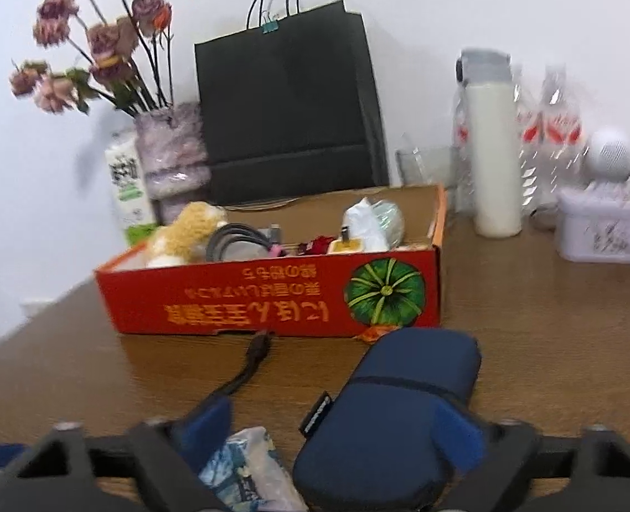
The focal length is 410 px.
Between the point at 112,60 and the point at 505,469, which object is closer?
the point at 505,469

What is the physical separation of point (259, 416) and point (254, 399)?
0.018 m

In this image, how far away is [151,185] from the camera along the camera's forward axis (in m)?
0.634

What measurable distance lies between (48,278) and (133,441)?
3.948 feet

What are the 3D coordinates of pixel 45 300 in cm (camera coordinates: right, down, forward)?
(-83.8, 11.5, 107.4)

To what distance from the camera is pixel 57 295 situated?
1.035 metres

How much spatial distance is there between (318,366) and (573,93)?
1.672ft

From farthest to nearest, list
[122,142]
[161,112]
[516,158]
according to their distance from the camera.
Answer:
1. [122,142]
2. [161,112]
3. [516,158]

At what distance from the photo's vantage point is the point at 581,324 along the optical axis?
0.866ft

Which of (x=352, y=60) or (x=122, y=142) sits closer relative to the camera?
(x=352, y=60)

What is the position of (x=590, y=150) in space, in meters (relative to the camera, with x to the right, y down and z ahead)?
(0.379, -0.158, 0.469)

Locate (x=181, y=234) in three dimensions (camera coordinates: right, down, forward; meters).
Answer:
(-0.137, -0.023, 0.410)

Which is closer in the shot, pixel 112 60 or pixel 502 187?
pixel 502 187

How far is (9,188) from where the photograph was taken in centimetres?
96.4

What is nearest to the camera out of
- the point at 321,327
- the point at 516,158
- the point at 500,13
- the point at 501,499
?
the point at 501,499

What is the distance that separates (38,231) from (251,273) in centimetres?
99.3

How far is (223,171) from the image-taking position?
60.1 centimetres

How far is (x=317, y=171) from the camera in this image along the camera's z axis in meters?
0.553

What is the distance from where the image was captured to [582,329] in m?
0.258

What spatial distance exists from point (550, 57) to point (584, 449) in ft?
1.984

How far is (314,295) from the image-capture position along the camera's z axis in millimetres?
301

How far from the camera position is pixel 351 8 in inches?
21.76

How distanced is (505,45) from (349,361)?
511 millimetres
